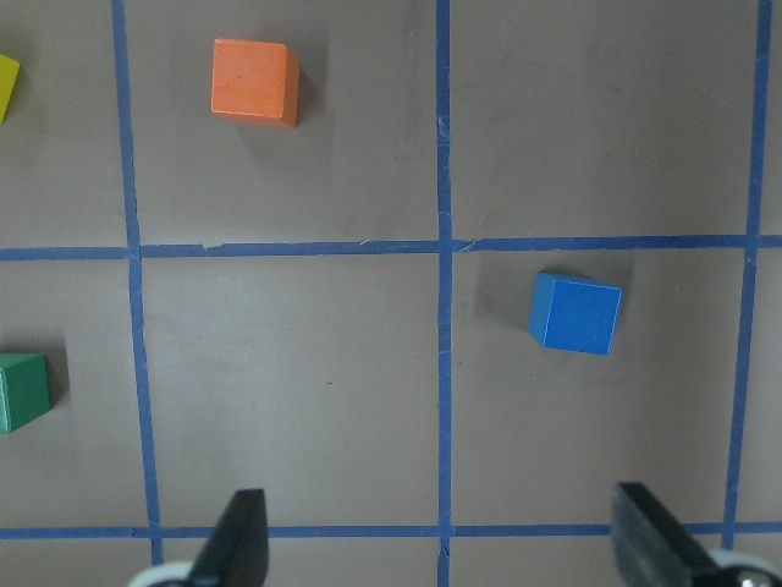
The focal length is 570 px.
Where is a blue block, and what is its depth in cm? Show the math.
Pixel: (574, 312)
Edge pixels: (532, 307), (616, 321)
Size in pixels = sqrt((616 - 532)^2 + (321 - 307)^2) = 85 px
True size: about 6.2 cm
Distance from the camera = focal length * true size / size in pixels = 570 * 6.2 / 85 = 41.6 cm
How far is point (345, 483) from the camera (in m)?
0.47
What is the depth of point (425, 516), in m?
0.47
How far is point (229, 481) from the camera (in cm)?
47.4
